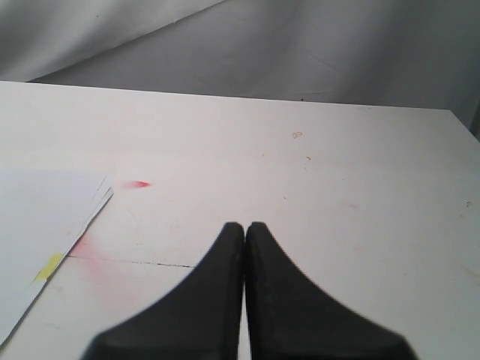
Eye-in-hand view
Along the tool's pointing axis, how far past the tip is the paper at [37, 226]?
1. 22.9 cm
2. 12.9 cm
1. 22.9 cm
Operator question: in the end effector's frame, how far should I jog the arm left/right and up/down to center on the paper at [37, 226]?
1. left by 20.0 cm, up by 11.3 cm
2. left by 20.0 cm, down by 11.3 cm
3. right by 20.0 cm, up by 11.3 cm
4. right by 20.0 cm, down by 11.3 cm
2. left by 20.0 cm, down by 11.3 cm
